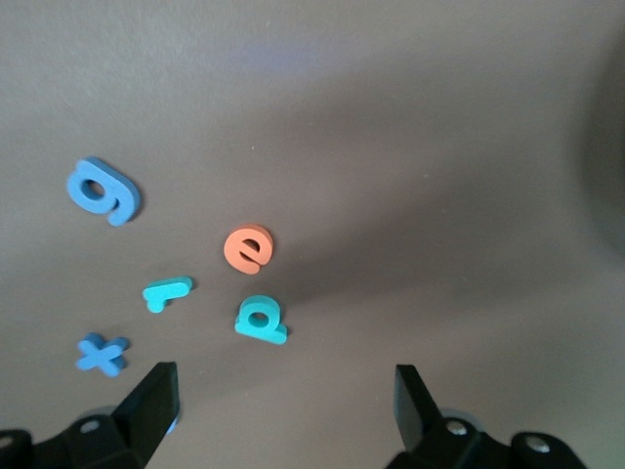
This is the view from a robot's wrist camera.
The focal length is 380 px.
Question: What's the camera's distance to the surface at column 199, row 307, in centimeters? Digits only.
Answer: 22.2

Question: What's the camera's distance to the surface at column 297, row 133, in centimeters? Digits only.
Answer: 18.8

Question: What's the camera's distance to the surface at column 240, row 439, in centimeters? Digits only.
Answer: 26.5

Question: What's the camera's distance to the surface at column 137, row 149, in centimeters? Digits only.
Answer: 18.7

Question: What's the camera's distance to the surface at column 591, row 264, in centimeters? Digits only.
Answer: 22.6

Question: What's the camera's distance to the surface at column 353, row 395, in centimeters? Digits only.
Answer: 25.5

